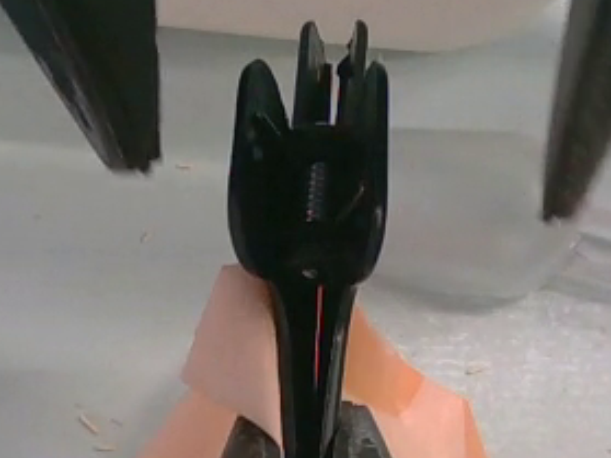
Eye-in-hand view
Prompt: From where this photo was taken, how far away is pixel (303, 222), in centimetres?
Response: 13.3 cm or so.

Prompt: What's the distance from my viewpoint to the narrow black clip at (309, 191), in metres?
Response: 0.135 m.

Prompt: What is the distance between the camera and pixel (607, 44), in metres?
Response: About 0.105 m from the camera.

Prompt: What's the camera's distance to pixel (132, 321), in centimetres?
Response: 29.9 cm, roughly.

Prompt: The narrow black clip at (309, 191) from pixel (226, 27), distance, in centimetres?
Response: 20.7 cm or so.

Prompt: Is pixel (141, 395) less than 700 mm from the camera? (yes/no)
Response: Yes.

